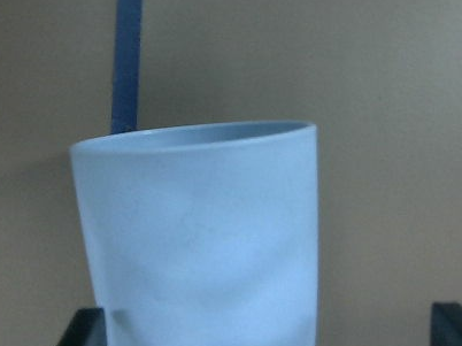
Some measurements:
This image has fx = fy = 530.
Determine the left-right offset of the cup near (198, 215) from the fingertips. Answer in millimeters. Approximately 19 millimetres left.
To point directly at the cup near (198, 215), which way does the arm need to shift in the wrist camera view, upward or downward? Move the hand up.
